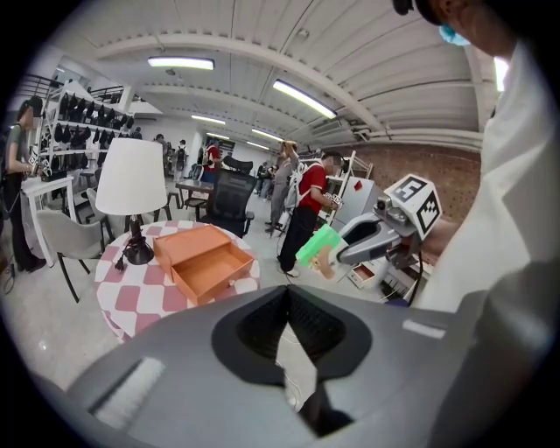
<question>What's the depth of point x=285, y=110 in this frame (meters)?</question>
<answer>It's roughly 2.857 meters from the lens.</answer>
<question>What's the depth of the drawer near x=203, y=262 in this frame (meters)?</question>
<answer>It's roughly 0.409 meters from the lens.</answer>
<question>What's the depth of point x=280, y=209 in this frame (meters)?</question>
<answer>It's roughly 2.498 meters from the lens.</answer>
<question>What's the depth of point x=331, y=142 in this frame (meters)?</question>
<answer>It's roughly 3.298 meters from the lens.</answer>
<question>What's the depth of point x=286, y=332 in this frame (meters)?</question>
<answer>It's roughly 0.864 meters from the lens.</answer>
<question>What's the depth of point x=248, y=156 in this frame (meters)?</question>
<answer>It's roughly 5.040 meters from the lens.</answer>
